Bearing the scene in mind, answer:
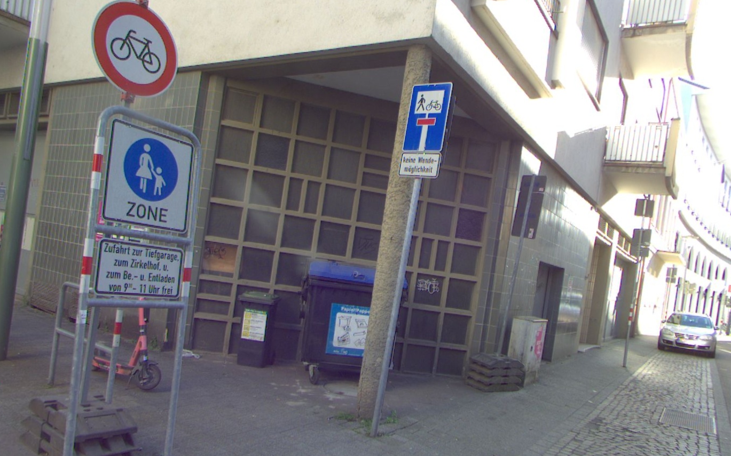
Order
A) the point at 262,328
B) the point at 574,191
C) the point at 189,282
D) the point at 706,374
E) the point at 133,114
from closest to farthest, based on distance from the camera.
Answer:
the point at 189,282, the point at 262,328, the point at 133,114, the point at 574,191, the point at 706,374

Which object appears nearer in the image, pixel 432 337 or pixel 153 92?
pixel 153 92

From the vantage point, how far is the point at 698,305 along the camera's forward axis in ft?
168

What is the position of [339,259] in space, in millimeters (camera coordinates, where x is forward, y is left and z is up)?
(7405, 368, -430)

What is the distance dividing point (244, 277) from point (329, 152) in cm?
203

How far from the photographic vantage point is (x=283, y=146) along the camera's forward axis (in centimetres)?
736

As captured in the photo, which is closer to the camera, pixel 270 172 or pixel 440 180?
pixel 440 180

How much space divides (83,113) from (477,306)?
686cm

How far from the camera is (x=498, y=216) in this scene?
7.88 meters

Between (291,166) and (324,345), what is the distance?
2.48 m

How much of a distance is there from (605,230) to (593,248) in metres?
1.51

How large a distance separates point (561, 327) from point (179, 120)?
852cm

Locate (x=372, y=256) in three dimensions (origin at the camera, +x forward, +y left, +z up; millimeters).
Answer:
(7565, -108, -394)

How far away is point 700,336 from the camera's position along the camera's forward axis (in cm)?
1768

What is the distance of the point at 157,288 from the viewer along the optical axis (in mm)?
3350

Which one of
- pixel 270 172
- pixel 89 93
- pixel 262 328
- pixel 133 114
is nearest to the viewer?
pixel 262 328

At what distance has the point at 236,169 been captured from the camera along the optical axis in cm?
724

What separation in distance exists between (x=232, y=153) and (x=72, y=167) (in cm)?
325

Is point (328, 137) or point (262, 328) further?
point (328, 137)

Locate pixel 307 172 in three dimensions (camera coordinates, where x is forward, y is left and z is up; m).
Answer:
(7.40, 0.80, 0.73)

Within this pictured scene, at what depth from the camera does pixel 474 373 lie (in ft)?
24.2

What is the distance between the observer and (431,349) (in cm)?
767

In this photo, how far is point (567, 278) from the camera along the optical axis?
11.1m
